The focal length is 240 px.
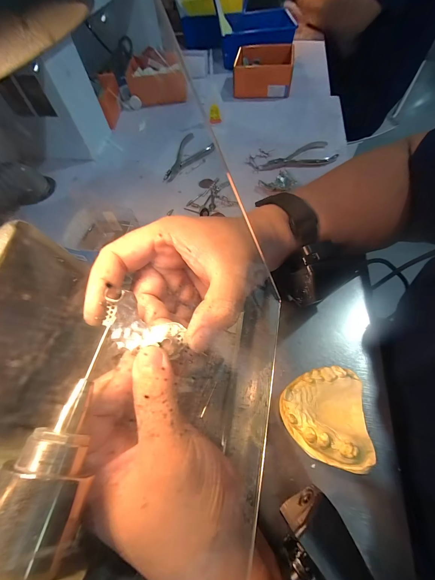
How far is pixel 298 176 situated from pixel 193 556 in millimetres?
447

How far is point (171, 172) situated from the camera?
39.8 cm

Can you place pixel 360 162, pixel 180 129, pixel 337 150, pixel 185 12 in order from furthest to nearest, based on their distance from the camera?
pixel 185 12 > pixel 180 129 > pixel 337 150 > pixel 360 162

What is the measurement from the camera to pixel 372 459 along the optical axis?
0.172 meters

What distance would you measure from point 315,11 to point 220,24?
28.4 centimetres

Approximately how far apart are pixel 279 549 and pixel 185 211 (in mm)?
351

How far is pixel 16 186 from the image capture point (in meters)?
0.369

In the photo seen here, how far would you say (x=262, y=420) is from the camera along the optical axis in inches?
8.46

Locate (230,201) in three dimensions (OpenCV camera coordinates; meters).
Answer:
(0.019, -0.130, 0.359)

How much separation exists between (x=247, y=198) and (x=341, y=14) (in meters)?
0.775

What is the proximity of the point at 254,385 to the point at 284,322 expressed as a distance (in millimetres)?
72

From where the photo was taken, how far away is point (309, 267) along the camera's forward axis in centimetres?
19.2

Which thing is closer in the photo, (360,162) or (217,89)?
(360,162)

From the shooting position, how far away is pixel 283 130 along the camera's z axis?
1.480ft

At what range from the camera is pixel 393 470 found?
0.625 feet

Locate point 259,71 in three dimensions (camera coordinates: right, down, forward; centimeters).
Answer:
(8.4, -44.3, 49.5)

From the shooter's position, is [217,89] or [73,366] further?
[217,89]

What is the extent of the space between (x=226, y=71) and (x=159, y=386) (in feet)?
2.535

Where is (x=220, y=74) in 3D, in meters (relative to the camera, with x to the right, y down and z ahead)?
(0.007, -0.537, 0.610)

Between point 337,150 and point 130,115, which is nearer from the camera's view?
point 337,150

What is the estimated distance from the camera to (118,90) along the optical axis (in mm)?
517

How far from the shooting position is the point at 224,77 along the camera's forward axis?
60.0 centimetres

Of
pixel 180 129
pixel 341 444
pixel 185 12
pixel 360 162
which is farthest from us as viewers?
pixel 185 12
